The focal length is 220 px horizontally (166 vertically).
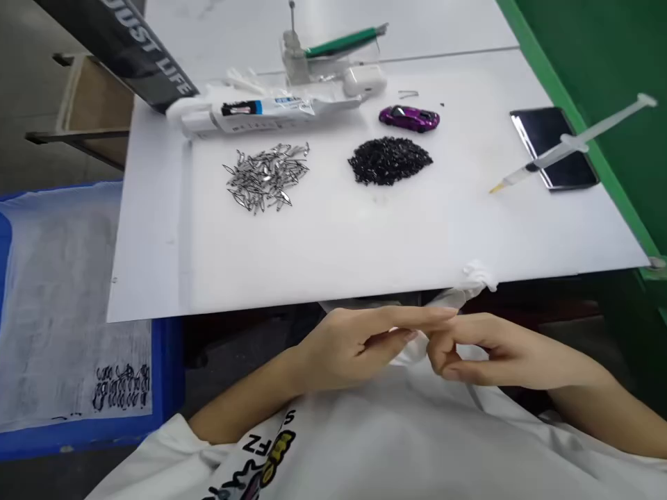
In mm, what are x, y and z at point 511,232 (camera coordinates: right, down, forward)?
(193, -25, 228)

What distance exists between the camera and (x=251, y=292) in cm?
23.2

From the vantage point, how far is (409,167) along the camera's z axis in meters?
0.25

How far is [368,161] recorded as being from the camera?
0.25 m

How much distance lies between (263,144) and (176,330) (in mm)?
431

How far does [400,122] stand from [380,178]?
104 mm

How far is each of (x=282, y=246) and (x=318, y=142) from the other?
0.18 metres

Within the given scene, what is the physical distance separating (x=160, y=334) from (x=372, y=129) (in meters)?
0.51

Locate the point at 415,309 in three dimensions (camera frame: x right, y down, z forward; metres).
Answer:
(0.053, 0.051, 0.139)

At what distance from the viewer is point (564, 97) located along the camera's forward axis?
294 mm

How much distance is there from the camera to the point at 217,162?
0.920 ft

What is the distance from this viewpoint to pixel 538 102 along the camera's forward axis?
0.29m

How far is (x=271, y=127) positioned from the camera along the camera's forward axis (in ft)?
0.92

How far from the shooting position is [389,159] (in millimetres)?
247

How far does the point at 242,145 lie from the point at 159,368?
1.476 ft

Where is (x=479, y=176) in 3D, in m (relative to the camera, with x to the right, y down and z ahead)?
(0.172, -0.115, 0.249)

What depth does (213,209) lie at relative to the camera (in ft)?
0.86

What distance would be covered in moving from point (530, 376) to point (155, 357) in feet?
1.55
